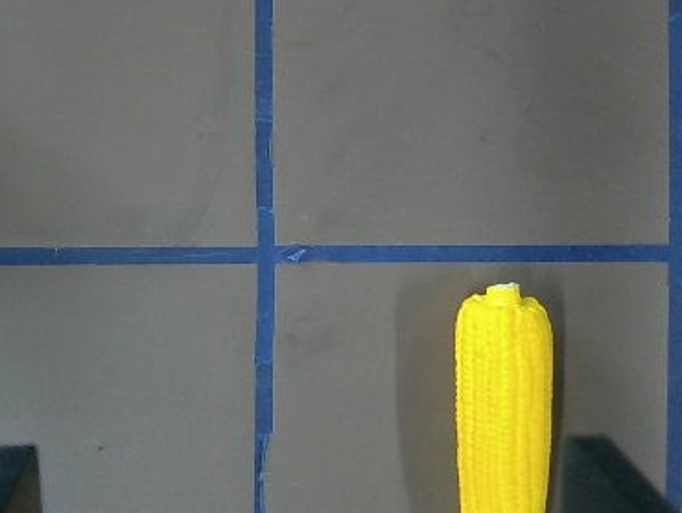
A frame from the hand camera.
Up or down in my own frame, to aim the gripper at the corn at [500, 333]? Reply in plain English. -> For pointing at the corn at [500, 333], the required vertical shift in gripper coordinates is down.
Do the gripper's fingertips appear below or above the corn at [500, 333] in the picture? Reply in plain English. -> The gripper's fingertips appear below the corn at [500, 333] in the picture.
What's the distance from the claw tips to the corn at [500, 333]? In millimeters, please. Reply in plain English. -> Measured at the fingertips, my distance to the corn at [500, 333] is 315 mm.
